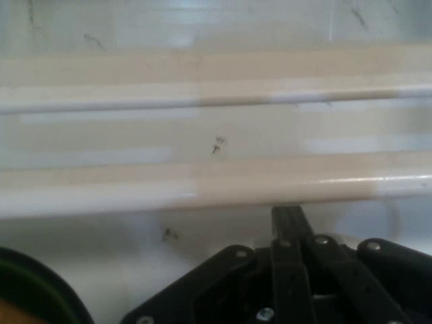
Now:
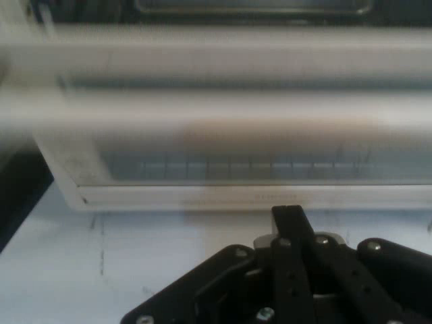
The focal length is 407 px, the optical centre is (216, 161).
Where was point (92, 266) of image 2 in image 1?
[18, 19]
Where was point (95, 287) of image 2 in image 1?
[24, 43]
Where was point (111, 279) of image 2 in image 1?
[43, 33]
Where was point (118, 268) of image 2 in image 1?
[51, 22]
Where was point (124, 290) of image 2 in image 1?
[61, 45]
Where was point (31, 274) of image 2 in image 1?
out of view
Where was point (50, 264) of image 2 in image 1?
out of view
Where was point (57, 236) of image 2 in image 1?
out of view
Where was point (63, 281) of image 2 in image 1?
out of view
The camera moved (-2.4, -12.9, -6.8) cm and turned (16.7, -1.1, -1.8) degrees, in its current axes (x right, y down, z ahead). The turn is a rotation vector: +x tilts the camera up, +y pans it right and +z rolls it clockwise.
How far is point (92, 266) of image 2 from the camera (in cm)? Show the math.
In image 1: (18, 19)
Lens distortion: small
Without the rotation = (18, 19) rotated by (-16.7, 1.1, 1.8) degrees = (41, 138)
Shift in y = 138 - 266 = -128 px
Pixels from centre = 138 - 161 = -23 px
Depth = (focal length * move down - pixels from centre * move ahead) / shift = (407 * (-12.9) - (-23) * (-6.8)) / (-128) = (-5250.3 - 156.4) / (-128) = -5406.7 / (-128) = 42.2 cm
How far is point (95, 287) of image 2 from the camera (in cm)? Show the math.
In image 1: (24, 43)
Lens distortion: small
Without the rotation = (24, 43) rotated by (-16.7, 1.1, 1.8) degrees = (43, 160)
Shift in y = 160 - 287 = -127 px
Pixels from centre = 160 - 161 = -1 px
Depth = (focal length * move down - pixels from centre * move ahead) / shift = (407 * (-12.9) - (-1) * (-6.8)) / (-127) = (-5250.3 - 6.8) / (-127) = -5257.1 / (-127) = 41.4 cm
